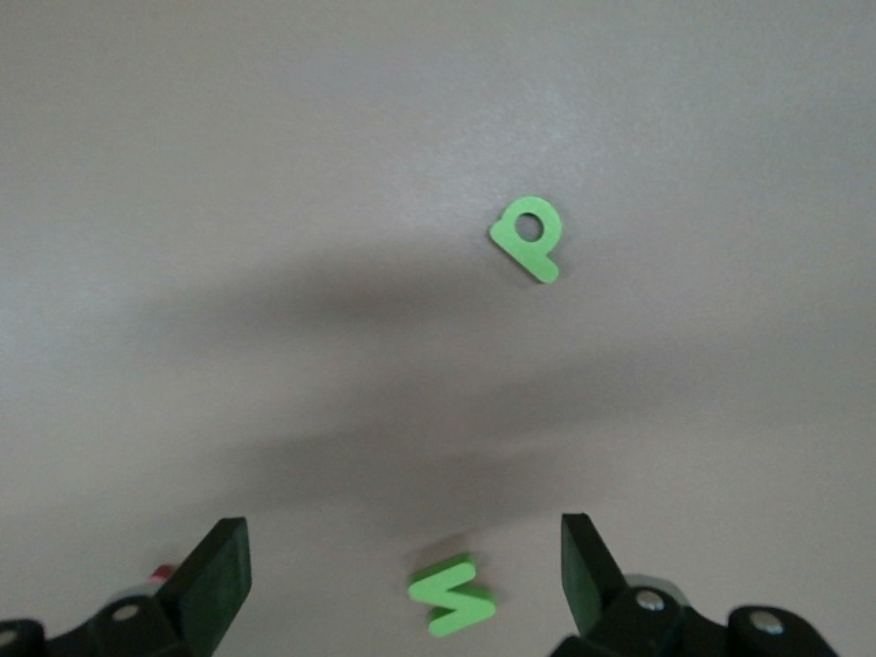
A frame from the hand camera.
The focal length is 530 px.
Centering the tool tip on the green zigzag letter at (463,605) calls for a sideways translation of 0.021 m to the right.
Along the tool axis, the green zigzag letter at (463,605) sits beyond the tool tip by 0.062 m.
The vertical component of the green zigzag letter at (463,605)'s offset from the gripper axis, in the wrist image, is 0.070 m down.
